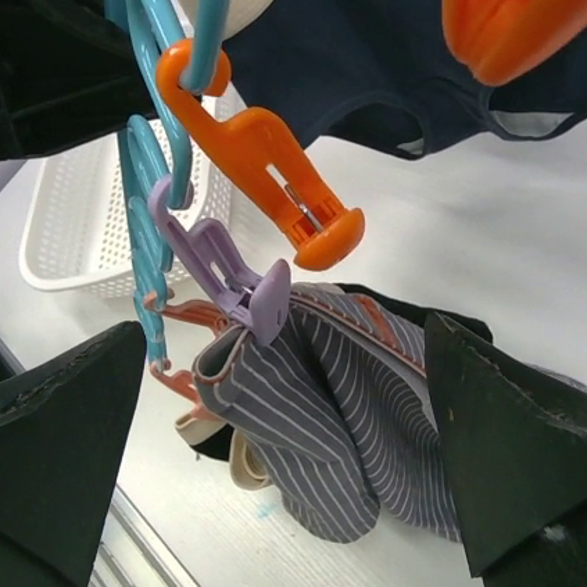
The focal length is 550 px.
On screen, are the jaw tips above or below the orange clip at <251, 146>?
below

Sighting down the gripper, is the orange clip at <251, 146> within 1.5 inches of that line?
no

